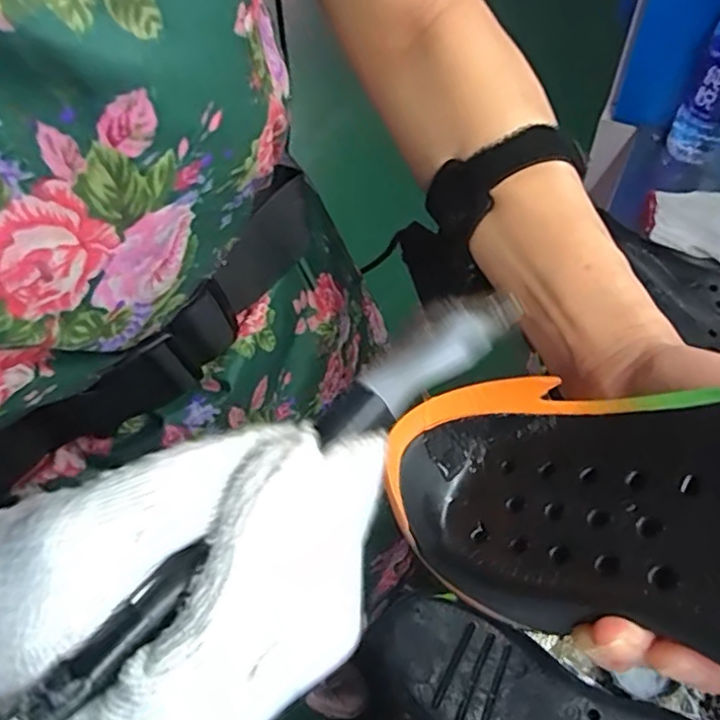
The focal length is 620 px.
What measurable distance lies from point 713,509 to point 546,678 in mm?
323

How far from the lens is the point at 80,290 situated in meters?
0.202

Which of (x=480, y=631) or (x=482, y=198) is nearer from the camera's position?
(x=482, y=198)

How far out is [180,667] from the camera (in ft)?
0.459

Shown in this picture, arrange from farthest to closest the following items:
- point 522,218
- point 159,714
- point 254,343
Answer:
point 254,343, point 522,218, point 159,714

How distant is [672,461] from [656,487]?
0.033 feet

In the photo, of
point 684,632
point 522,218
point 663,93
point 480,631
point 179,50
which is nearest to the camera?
point 684,632

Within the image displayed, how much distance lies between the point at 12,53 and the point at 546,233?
199mm

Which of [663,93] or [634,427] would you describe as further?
[663,93]

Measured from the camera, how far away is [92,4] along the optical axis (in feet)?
0.534

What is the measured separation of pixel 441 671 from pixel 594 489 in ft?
0.988

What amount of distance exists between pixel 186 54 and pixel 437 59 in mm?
165

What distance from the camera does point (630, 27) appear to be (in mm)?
795

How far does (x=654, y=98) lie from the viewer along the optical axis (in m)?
0.797

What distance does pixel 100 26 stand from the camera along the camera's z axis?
16.5 centimetres

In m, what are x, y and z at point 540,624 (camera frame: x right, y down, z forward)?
(0.061, 0.090, 0.201)

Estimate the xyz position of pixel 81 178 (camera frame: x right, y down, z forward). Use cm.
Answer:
(-7.6, -4.9, 18.2)

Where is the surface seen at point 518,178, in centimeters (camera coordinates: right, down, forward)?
(7.2, -8.1, 28.1)

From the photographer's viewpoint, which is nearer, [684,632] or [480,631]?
[684,632]

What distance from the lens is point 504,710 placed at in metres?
0.433

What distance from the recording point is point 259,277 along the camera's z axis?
0.328 metres

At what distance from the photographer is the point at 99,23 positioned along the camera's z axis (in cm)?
16.5

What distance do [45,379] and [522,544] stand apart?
6.85 inches
